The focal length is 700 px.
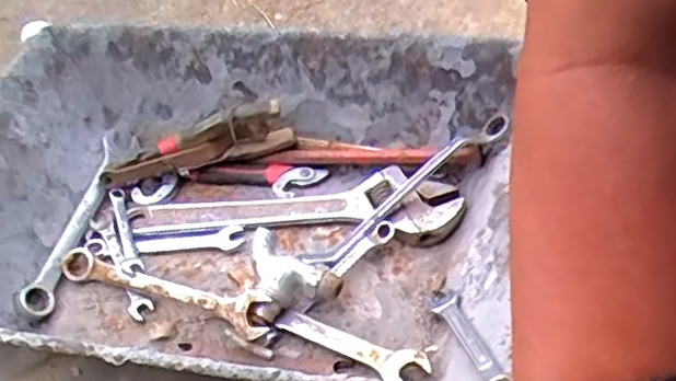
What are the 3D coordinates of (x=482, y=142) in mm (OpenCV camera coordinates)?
(119, -39, 576)

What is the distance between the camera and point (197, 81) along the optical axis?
642 millimetres

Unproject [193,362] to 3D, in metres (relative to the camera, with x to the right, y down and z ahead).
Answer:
(-0.082, 0.098, 0.399)

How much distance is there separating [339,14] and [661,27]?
59.2 centimetres

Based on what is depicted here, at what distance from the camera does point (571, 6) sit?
0.760 feet

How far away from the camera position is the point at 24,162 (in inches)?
23.28

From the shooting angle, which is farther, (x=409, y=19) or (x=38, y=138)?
(x=409, y=19)

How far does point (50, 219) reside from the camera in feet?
1.96

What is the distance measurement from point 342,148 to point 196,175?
5.21 inches

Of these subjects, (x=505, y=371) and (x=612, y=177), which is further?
(x=505, y=371)

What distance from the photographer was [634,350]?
22.5 centimetres

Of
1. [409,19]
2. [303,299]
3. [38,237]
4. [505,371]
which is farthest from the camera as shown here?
[409,19]

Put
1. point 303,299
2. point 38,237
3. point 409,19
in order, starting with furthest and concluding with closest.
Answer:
1. point 409,19
2. point 38,237
3. point 303,299

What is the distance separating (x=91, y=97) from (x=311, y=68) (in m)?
0.22

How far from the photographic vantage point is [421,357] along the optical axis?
494mm

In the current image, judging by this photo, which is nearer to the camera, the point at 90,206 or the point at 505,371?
the point at 505,371

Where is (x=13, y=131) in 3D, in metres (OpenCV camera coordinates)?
(-0.276, -0.050, 0.599)

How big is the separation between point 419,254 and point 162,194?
23.8 cm

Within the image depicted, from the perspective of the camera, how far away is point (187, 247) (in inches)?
23.01

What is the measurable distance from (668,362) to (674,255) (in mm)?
34

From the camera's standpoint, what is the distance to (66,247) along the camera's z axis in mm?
583

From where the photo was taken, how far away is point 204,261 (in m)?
0.58

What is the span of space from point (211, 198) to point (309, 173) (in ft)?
0.30
